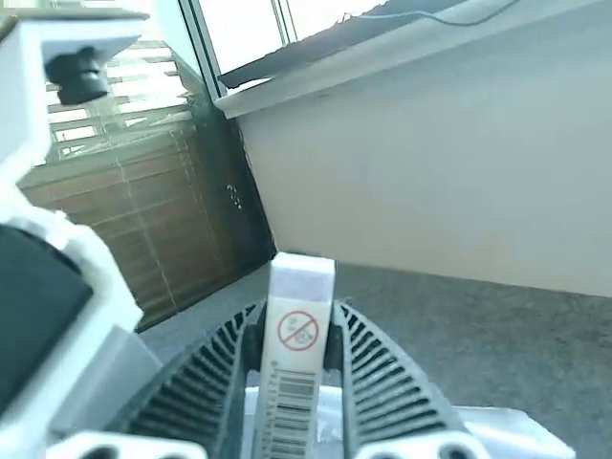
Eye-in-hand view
The small white eraser block near (295, 355) is how far from the camera? (in inches) Tell me briefly.
Somewhere near 4.3 in.

The spot at (504, 53) is how far from the camera? (in inches) Tell me briefly.
Somewhere near 14.2 in.

The spot at (296, 175) is how far from the camera? (in inches) Tell me briefly.
Somewhere near 24.6 in.

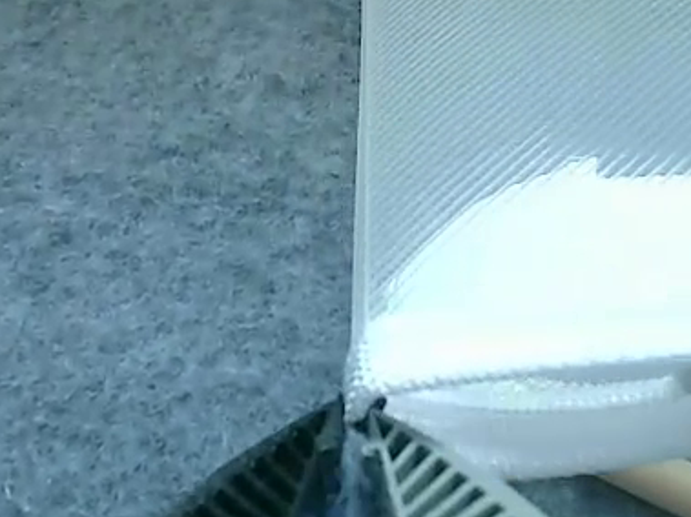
The pouch near (628, 172) is how far from the camera? (in inches) Tell me briefly.
Somewhere near 7.2 in.

The spot at (350, 130) is how far from the camera? (in inches) Tell me briefly.
Somewhere near 8.7 in.

The spot at (660, 133) is how far from the camera? (in inches) Tell me briefly.
Somewhere near 7.5 in.

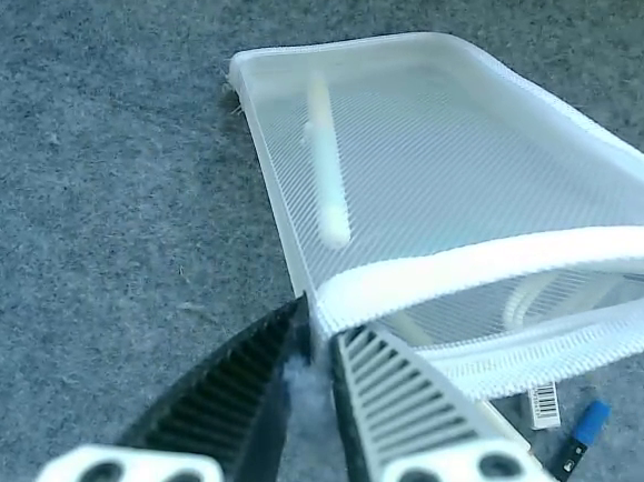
The blue pen near (577, 437) is how far from the camera? (in inches) Tell me briefly.
Somewhere near 10.8 in.

The spot at (425, 69) is how far from the camera? (in inches) Tell me briefly.
Somewhere near 10.9 in.

The spot at (59, 358) is how far from the camera? (in inches) Tell me briefly.
Somewhere near 10.7 in.

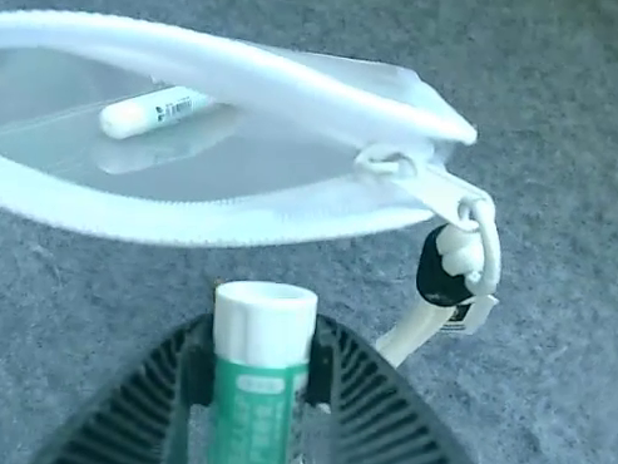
The spot at (433, 64) is how far from the camera? (in inches) Tell me briefly.
Somewhere near 12.3 in.

The green-and-white cylindrical tube near (255, 424) is how far from the camera? (in inches) Tell me briefly.
Somewhere near 4.3 in.

The spot at (197, 381) is how far from the camera? (in inches) Tell me briefly.
Somewhere near 4.3 in.

